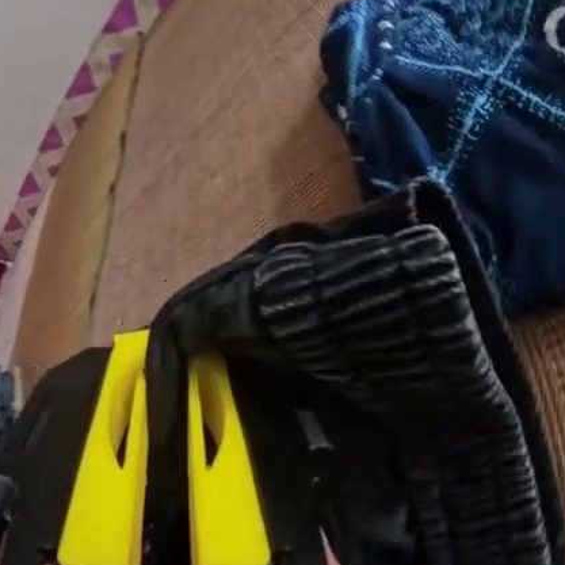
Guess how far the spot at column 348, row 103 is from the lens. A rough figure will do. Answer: From where the picture was taken, the spot at column 348, row 103 is about 0.3 m away.
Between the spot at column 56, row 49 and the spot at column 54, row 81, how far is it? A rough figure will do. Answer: A string stretched from the spot at column 54, row 81 to the spot at column 56, row 49 would measure 0.2 m.
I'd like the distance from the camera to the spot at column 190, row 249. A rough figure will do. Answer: The spot at column 190, row 249 sits 0.6 m from the camera.
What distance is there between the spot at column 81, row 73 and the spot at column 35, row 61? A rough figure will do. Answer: The direct distance between the spot at column 81, row 73 and the spot at column 35, row 61 works out to 0.3 m.
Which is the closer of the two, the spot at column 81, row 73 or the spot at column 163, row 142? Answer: Looking at the spot at column 81, row 73 and the spot at column 163, row 142, what sits nearer the lens is the spot at column 163, row 142.
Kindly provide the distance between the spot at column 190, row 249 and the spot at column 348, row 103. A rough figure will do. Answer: The segment joining the spot at column 190, row 249 and the spot at column 348, row 103 has a length of 0.3 m.
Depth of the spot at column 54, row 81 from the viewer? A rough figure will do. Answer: The camera sees the spot at column 54, row 81 at a depth of 1.7 m.
